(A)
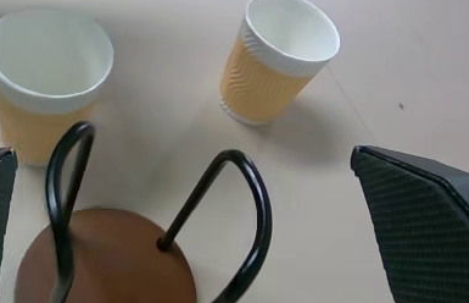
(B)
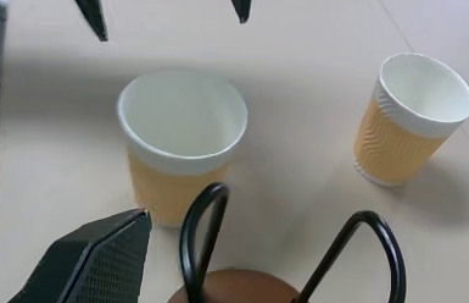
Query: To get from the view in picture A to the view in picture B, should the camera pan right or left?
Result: Left.
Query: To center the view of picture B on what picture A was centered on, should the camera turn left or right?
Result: Right.
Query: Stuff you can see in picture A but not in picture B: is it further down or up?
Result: Down.
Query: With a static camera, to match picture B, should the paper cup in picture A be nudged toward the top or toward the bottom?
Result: Toward the bottom.
